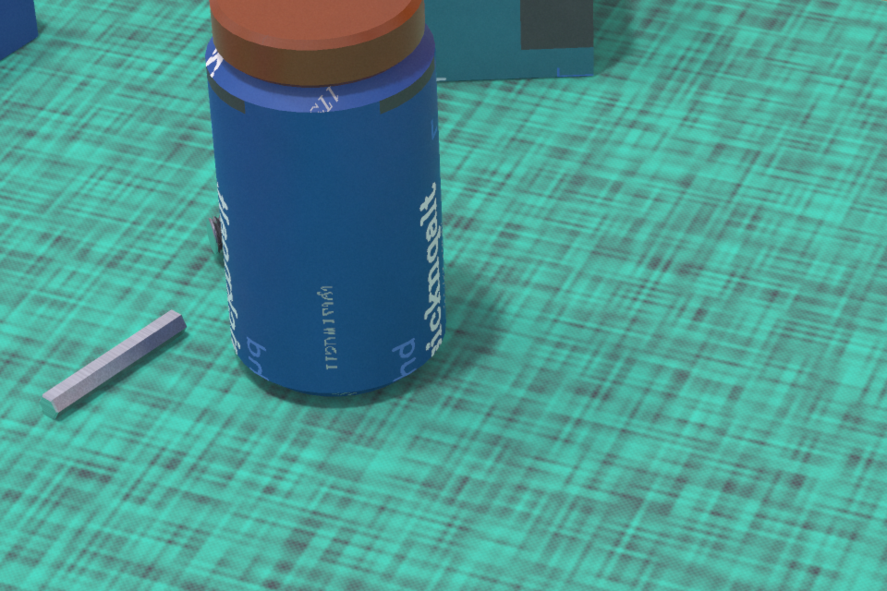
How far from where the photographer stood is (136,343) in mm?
878

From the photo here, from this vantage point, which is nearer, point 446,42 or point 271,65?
point 271,65

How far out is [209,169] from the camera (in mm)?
965

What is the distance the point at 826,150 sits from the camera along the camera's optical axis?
96.2 cm

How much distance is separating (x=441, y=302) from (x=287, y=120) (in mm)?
91

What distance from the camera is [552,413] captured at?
33.74 inches

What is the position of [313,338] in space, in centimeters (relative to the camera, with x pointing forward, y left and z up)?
(84.7, 3.7, -1.2)

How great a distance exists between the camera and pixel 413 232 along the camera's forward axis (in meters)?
0.838

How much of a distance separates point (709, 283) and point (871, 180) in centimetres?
7.7

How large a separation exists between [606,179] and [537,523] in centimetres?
17.0

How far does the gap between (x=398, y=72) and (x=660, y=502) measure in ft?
0.456

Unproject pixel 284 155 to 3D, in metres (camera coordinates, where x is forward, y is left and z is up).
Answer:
(0.811, 0.043, 0.038)

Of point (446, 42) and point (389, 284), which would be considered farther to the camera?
point (446, 42)

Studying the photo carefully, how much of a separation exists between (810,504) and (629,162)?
17.7cm

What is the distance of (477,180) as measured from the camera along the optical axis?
955 mm

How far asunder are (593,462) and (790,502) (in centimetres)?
5.7

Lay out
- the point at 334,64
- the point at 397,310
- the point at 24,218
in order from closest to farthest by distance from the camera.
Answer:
the point at 334,64, the point at 397,310, the point at 24,218

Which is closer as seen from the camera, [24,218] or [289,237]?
[289,237]

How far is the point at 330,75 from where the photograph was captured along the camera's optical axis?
0.798m

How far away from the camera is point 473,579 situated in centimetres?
80.0

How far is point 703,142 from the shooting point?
968 mm

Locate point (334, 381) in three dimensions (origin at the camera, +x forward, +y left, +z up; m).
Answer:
(0.856, 0.031, -0.025)

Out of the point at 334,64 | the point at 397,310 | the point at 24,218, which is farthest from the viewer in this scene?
the point at 24,218
